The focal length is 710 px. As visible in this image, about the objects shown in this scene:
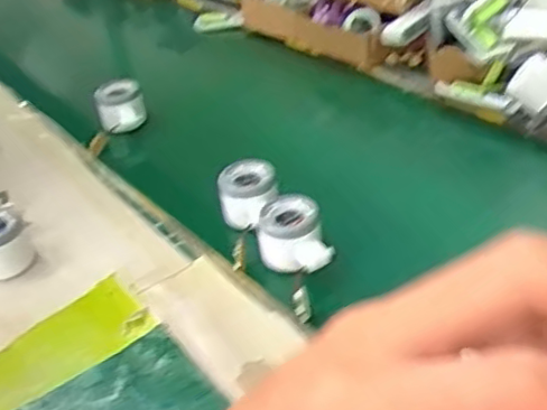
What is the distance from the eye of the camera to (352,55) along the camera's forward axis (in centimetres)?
106.1

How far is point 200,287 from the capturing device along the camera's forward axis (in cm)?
69.2

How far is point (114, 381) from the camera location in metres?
0.581

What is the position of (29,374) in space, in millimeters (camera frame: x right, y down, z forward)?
(-203, 141, 589)

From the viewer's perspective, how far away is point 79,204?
83.7cm

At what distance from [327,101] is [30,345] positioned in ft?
2.723

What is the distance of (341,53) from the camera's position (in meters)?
1.061

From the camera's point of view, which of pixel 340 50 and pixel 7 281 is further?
pixel 340 50

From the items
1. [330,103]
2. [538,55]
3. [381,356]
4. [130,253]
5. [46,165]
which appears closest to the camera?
[381,356]

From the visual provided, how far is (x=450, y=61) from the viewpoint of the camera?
92.2 centimetres

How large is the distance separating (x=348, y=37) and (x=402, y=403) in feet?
3.084

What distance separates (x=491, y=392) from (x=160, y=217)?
2.122ft

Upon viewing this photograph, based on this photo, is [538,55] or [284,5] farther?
[284,5]

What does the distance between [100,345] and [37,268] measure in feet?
0.538

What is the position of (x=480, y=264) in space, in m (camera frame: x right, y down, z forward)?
(0.047, 0.014, 0.161)

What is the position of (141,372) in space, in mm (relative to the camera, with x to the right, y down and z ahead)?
(-108, 138, 583)

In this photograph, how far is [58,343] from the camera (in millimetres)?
622

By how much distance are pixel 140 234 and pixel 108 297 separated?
4.14 inches

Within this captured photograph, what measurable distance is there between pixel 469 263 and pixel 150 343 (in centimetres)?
48.1

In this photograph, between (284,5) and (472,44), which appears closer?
(472,44)

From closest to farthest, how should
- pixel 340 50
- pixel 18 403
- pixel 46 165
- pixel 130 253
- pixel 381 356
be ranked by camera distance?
pixel 381 356 → pixel 18 403 → pixel 130 253 → pixel 46 165 → pixel 340 50

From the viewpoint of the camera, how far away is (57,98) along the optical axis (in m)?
2.436

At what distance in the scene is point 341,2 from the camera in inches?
41.55
